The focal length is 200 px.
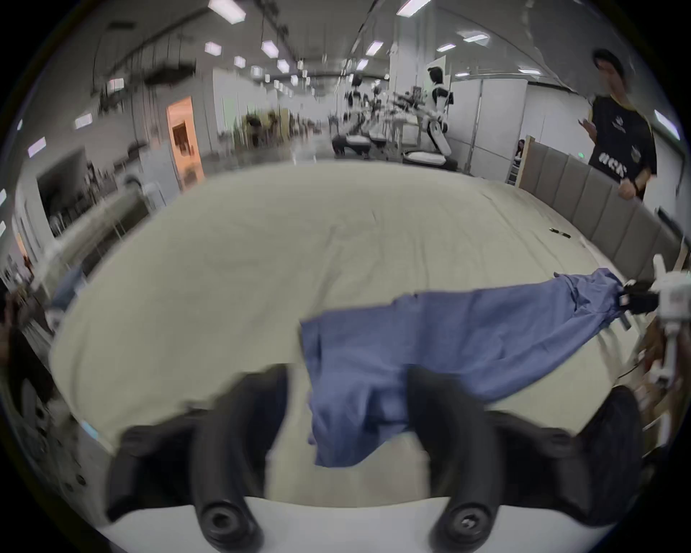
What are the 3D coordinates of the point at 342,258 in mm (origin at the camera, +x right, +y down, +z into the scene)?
(-5, -31, 331)

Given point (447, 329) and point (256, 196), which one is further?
point (256, 196)

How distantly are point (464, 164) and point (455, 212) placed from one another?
3.494m

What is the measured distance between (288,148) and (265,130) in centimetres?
166.4

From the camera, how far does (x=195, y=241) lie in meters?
0.390

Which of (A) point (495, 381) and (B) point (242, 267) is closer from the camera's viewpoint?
(A) point (495, 381)

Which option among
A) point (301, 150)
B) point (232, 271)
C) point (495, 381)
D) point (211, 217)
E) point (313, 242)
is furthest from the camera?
point (301, 150)

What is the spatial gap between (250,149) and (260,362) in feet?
24.351

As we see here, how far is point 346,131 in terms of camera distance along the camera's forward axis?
3.152 m

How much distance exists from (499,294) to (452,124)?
4.331 m

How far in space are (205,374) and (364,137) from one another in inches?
161.78

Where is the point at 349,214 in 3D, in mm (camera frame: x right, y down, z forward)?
(9, -144, 453)

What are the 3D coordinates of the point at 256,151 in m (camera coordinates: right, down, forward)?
(-2.625, -3.736, 4.916)

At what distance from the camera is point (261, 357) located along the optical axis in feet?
0.669

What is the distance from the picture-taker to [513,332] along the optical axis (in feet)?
0.676

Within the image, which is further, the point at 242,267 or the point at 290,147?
the point at 290,147

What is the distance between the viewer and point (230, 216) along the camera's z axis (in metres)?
0.474

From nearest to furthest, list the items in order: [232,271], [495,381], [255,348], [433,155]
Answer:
[495,381]
[255,348]
[232,271]
[433,155]

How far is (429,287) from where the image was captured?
285mm

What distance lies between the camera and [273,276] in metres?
0.300

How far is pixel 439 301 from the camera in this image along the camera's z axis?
0.239 m

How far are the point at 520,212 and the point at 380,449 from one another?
89.5cm

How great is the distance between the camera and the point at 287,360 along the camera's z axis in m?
0.203
